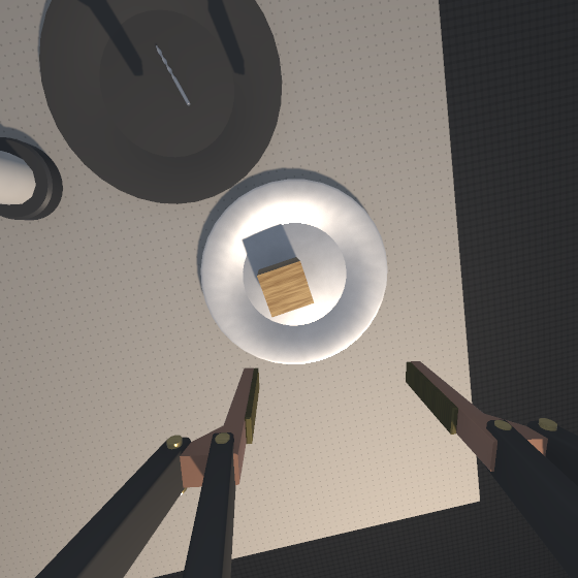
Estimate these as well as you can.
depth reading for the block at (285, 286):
335 millimetres
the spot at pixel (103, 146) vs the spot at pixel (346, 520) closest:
the spot at pixel (103, 146)
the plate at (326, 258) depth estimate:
385 millimetres
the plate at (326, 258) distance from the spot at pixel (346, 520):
438 millimetres
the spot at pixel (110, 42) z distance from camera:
322 millimetres
